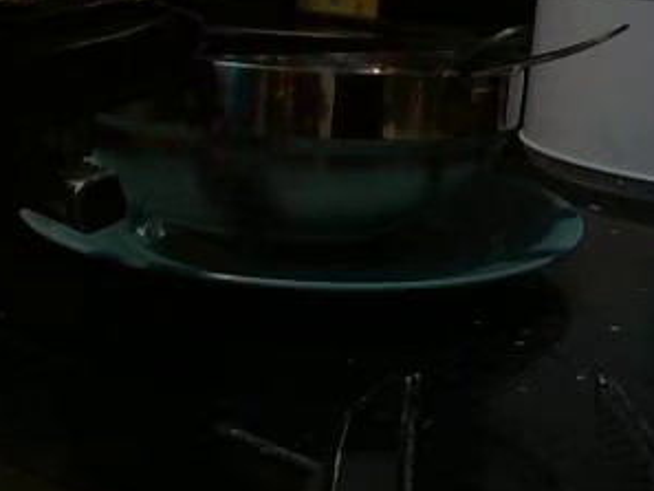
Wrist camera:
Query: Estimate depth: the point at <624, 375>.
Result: roughly 248 mm
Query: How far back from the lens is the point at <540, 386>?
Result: roughly 238 mm
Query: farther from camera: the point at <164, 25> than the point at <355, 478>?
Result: yes
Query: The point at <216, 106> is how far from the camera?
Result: roughly 274 mm
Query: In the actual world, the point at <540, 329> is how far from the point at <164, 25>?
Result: roughly 144 mm
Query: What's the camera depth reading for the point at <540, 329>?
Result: roughly 274 mm
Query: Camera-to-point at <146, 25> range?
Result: roughly 258 mm
